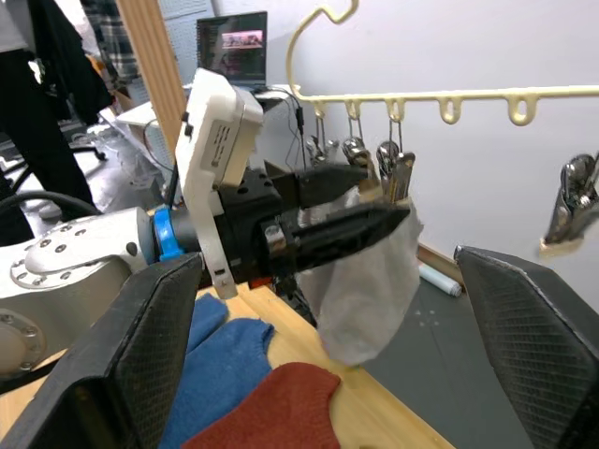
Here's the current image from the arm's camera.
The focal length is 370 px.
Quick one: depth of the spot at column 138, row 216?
~7.8 inches
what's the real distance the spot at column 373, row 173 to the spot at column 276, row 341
~8.3 inches
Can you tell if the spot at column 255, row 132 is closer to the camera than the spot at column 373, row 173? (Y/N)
Y
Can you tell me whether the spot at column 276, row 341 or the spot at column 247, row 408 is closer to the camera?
the spot at column 247, row 408
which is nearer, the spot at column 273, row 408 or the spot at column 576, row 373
the spot at column 576, row 373
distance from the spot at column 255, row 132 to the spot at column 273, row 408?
~9.8 inches
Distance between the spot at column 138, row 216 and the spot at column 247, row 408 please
~7.9 inches
